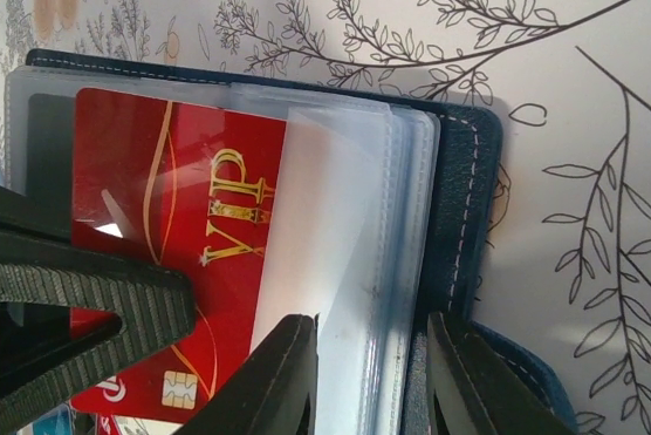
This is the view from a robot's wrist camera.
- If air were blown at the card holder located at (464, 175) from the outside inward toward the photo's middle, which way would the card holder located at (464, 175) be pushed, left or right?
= left
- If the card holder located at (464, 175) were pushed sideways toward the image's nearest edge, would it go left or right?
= right
